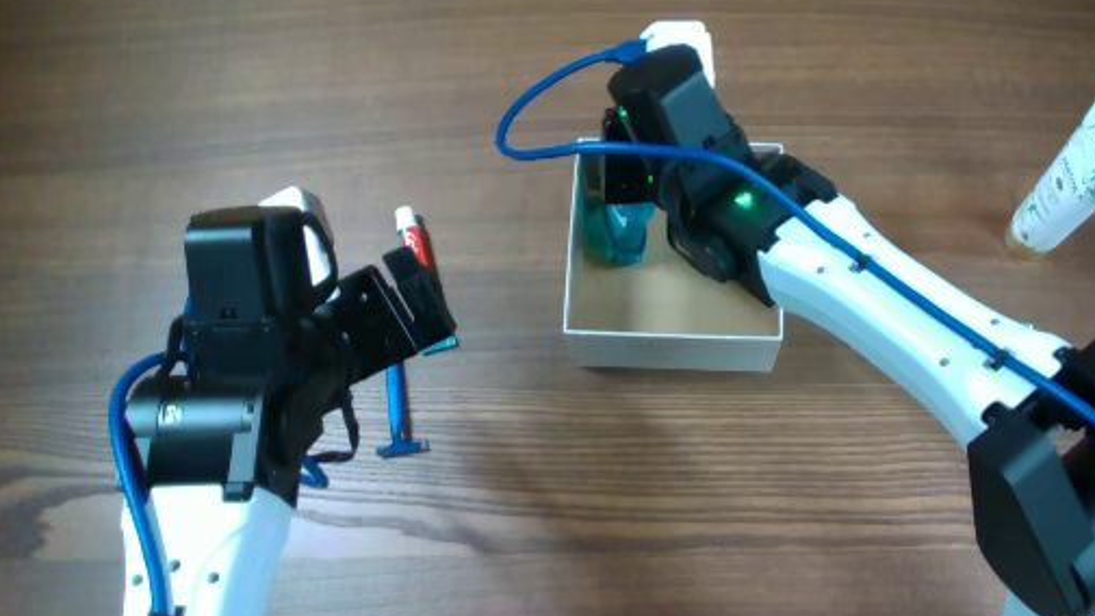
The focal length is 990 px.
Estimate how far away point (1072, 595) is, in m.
0.465
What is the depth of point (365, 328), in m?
0.640
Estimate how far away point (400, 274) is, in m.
0.657
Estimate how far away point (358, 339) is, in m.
0.626
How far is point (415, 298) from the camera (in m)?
0.654
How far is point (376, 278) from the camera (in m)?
0.632
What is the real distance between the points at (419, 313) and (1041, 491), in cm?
40.4
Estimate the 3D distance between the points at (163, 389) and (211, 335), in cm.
4.6
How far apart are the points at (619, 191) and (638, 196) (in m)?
0.016
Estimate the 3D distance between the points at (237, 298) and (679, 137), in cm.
26.7
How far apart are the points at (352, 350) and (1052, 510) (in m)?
0.411
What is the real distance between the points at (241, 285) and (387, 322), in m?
0.136
